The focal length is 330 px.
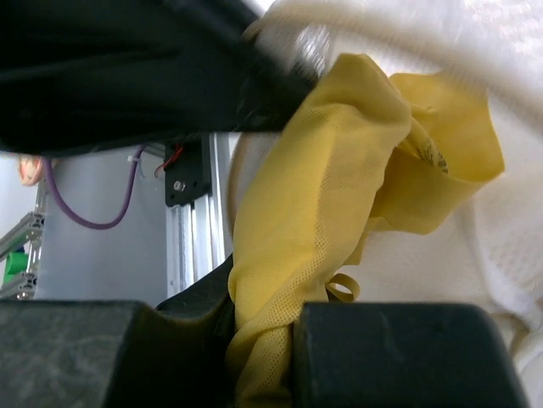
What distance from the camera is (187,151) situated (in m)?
0.380

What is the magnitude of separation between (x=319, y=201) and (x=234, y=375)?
38 mm

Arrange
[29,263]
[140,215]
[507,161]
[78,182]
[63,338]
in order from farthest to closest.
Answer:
[29,263]
[78,182]
[140,215]
[507,161]
[63,338]

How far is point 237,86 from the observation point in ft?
0.250

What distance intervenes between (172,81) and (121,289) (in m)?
0.412

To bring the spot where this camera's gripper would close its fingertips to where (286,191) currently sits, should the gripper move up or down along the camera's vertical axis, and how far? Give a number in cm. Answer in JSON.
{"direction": "up", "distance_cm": 2.1}

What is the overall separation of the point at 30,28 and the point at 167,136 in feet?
0.117

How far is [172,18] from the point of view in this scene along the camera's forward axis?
6.5 centimetres

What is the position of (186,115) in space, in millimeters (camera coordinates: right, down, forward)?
(-23, -22, 85)

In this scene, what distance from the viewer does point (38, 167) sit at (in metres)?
0.616

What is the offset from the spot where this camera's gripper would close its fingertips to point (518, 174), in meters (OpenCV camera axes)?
(0.139, -0.034, 0.034)

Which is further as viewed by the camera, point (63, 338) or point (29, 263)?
point (29, 263)

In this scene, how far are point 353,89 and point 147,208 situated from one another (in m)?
0.392

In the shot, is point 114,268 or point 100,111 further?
point 114,268

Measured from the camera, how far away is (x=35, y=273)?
62.9cm

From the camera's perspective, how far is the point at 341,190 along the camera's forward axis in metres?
0.074

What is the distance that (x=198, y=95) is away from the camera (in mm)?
80

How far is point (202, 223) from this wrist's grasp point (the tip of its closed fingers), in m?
0.211

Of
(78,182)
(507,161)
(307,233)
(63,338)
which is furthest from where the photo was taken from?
(78,182)

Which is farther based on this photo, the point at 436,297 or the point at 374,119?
the point at 436,297

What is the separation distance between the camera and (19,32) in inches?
2.82

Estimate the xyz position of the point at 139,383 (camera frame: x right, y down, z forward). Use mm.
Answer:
(-13, 17, 30)

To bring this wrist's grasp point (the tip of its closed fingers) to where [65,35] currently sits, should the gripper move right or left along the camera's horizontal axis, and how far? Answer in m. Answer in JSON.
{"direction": "left", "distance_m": 0.040}

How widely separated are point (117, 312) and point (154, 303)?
37.3 centimetres

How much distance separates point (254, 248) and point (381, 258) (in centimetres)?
16.2

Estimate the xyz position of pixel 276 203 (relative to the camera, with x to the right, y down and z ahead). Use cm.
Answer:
(-0.1, 0.0, 7.8)

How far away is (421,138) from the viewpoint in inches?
4.43
